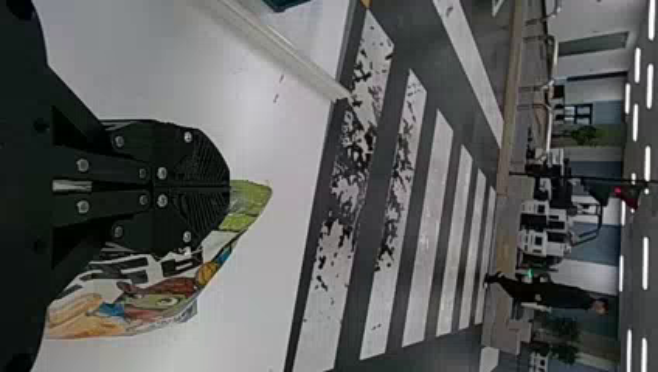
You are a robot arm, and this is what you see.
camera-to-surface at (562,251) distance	8.26 m
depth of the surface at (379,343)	2.55 m
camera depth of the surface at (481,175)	4.97 m
